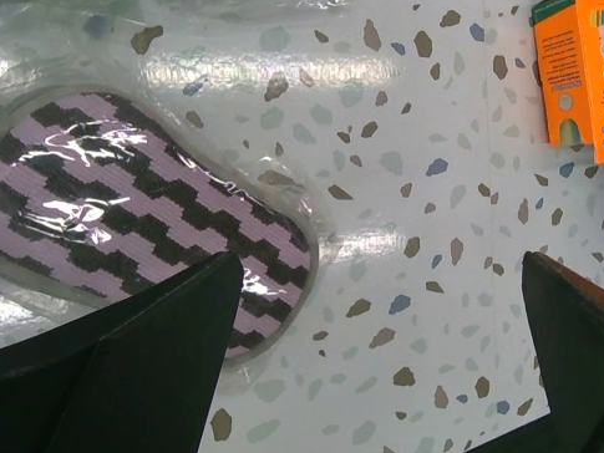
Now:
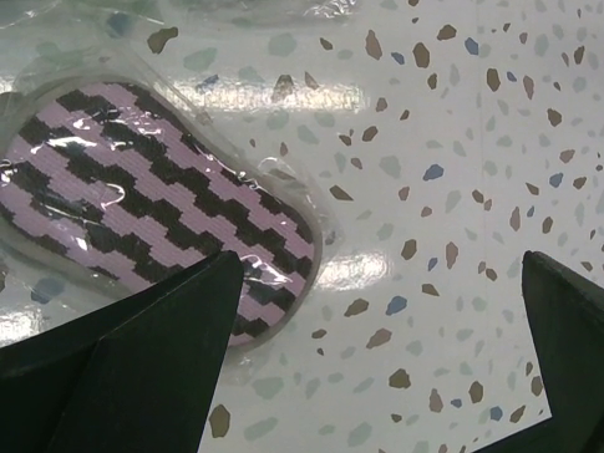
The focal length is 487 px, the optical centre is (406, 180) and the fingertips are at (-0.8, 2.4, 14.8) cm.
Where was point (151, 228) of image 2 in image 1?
[138, 245]
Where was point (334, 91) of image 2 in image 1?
[331, 86]
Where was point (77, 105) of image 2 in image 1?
[53, 119]
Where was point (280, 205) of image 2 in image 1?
[273, 215]
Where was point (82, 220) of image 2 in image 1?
[64, 240]
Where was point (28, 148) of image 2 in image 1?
[3, 168]
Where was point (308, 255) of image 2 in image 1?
[303, 265]
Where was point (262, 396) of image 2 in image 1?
[263, 399]
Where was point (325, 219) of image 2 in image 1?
[321, 225]
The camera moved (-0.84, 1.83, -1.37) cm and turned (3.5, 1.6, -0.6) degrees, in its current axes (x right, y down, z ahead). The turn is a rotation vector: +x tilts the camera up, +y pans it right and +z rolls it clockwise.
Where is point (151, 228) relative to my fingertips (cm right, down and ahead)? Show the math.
Same point in image 1: (138, 245)
Lens distortion: small
Without the rotation = (138, 245) rotated by (-3.5, -1.6, 0.6) degrees = (116, 274)
Disparity in y = 274 − 228 = 46 px
Pixels from centre = 274 − 180 = 94 px
Depth = (focal length × move down − pixels from centre × move ahead) ÷ disparity = (487 × 1.83 − 94 × (-1.37)) ÷ 46 = (891.21 − (-128.78)) ÷ 46 = 1019.99 ÷ 46 = 22.2 cm
Right of the camera = (x − centre x) × depth ÷ focal length = (151 − 406) × 22.2 ÷ 487 = -11.6 cm
Down from the camera = (y − centre y) × depth ÷ focal length = (228 − 180) × 22.2 ÷ 487 = 2.2 cm
Offset = (right, down, depth) − fingertips = (-11.6, 2.2, 22.2) − (-0.8, 2.4, 14.8) = (-10.8, -0.2, 7.4) cm
Between the fingers? no
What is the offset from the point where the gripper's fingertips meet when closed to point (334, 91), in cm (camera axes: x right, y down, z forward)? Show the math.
Same point in image 1: (331, 86)
Lens distortion: small
Without the rotation = (331, 86) rotated by (-3.5, -1.6, 0.6) degrees = (319, 115)
Disparity in y = 115 − 91 = 24 px
Pixels from centre = 115 − 180 = -65 px
Depth = (focal length × move down − pixels from centre × move ahead) ÷ disparity = (487 × 1.83 − (-65) × (-1.37)) ÷ 24 = (891.21 − 89.05) ÷ 24 = 802.16 ÷ 24 = 33.4 cm
Right of the camera = (x − centre x) × depth ÷ focal length = (334 − 406) × 33.4 ÷ 487 = -4.9 cm
Down from the camera = (y − centre y) × depth ÷ focal length = (91 − 180) × 33.4 ÷ 487 = -6.1 cm
Offset = (right, down, depth) − fingertips = (-4.9, -6.1, 33.4) − (-0.8, 2.4, 14.8) = (-4.1, -8.5, 18.6) cm
Between the fingers? no
